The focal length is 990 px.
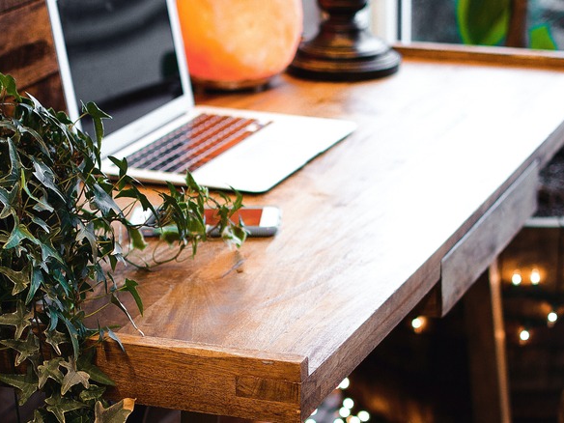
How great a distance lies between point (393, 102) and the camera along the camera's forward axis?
175 cm

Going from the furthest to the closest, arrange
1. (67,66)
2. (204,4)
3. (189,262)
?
(204,4), (67,66), (189,262)

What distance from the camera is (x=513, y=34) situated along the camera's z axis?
243 cm

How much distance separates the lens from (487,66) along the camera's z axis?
1.94m

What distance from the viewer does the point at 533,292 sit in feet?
6.24

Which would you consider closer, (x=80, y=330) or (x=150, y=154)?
(x=80, y=330)

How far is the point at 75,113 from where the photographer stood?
1361mm

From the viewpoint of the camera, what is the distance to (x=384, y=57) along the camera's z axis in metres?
1.92

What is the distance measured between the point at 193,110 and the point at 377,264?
659 mm

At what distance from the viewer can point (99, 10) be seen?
1436 millimetres

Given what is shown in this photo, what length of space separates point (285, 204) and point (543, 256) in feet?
2.48

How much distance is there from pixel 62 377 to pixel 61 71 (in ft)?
1.86

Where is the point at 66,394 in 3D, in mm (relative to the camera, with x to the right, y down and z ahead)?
(-202, 171, 926)

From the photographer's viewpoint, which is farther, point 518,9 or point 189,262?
point 518,9

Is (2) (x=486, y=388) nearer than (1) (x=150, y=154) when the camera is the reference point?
No

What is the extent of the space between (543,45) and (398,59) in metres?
0.78

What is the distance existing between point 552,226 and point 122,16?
899mm

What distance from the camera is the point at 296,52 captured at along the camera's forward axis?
78.2 inches

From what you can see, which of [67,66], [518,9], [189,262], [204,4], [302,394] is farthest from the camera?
[518,9]

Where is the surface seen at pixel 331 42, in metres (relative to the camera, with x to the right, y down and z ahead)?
(0.10, -0.33, 1.92)

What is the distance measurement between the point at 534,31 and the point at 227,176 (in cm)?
145

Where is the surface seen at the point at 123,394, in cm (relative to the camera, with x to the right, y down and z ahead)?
(-15, 18, 96)

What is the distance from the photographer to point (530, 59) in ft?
6.25
